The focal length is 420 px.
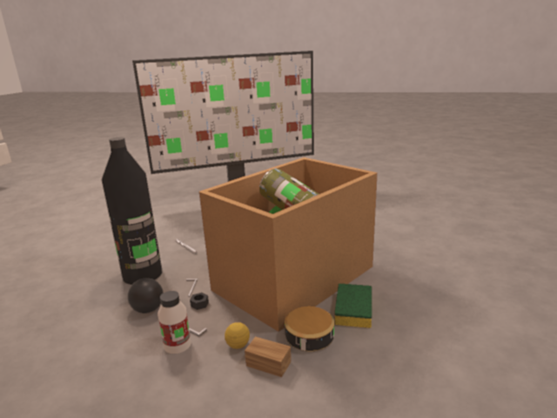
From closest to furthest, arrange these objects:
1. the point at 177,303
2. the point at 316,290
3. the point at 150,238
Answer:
the point at 177,303, the point at 316,290, the point at 150,238

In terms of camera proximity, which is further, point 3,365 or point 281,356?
point 3,365

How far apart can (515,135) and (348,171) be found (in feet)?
5.022

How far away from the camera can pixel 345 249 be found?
834mm

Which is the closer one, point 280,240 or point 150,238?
point 280,240

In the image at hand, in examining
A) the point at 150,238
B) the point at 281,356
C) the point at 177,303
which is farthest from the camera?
the point at 150,238

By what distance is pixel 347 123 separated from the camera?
8.113ft

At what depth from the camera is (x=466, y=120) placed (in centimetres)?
239.7

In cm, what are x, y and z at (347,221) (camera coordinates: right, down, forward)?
(13.5, 2.5, 81.6)

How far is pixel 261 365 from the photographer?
65.1 cm

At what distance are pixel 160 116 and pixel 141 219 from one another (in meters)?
0.445

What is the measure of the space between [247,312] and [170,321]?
0.549 ft

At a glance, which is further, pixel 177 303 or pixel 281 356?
pixel 177 303

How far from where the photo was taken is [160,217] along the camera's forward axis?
4.115ft

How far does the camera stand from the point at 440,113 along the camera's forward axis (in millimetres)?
2633

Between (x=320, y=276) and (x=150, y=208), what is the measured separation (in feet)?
1.263

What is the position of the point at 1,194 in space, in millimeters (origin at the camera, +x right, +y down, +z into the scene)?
(-1005, -52, 1515)

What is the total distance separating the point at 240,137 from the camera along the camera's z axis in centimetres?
128.4

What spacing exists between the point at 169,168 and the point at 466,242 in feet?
2.778

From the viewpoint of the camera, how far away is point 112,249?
1069 millimetres

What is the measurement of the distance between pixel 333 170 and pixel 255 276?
0.315m

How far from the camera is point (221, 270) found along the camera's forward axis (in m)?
0.818

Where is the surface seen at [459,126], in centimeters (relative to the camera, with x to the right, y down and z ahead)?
(97.9, -44.4, 225.4)
